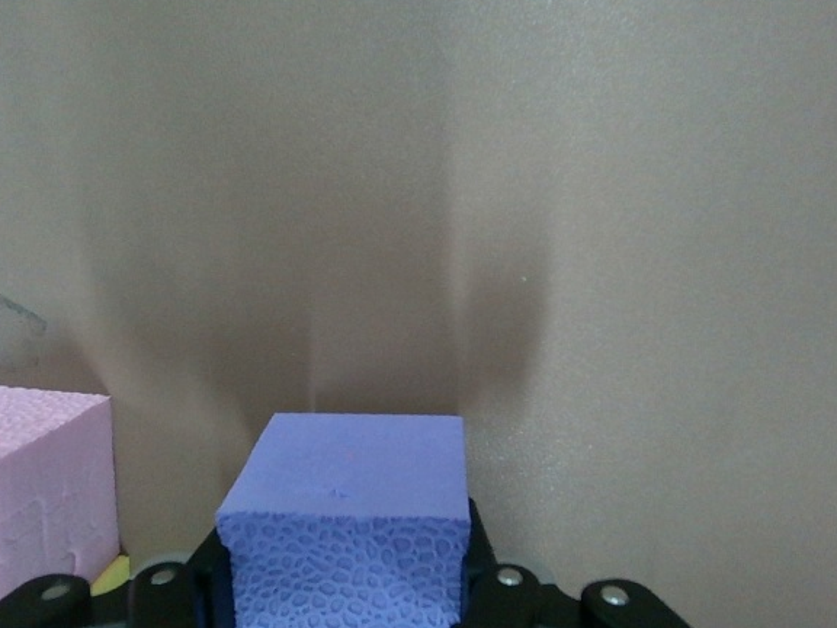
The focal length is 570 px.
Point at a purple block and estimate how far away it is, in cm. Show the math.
Pixel: (345, 512)
Edge pixels: (227, 545), (467, 545)
Size in the image = 467 − 227 = 240 px
Actual size ≈ 5.3 cm
Depth = focal length × actual size ÷ size in the image = 570 × 5.3 ÷ 240 = 12.6 cm
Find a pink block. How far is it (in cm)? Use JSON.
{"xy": [18, 505], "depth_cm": 15.3}
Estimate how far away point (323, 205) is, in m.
0.174
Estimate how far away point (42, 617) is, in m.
0.100
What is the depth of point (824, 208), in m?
0.162
